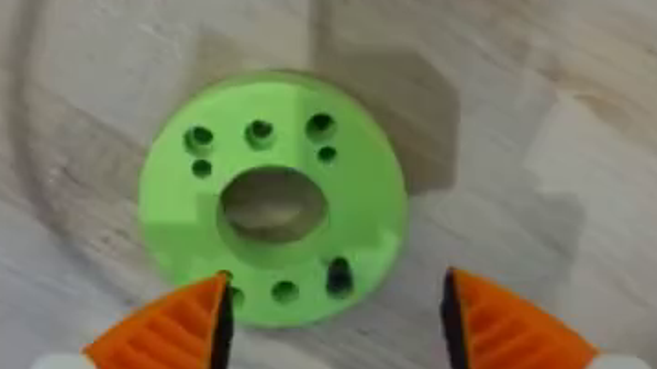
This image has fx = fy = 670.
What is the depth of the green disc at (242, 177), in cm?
22.1
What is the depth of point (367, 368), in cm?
27.6
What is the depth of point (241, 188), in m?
0.235
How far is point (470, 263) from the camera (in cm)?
25.5
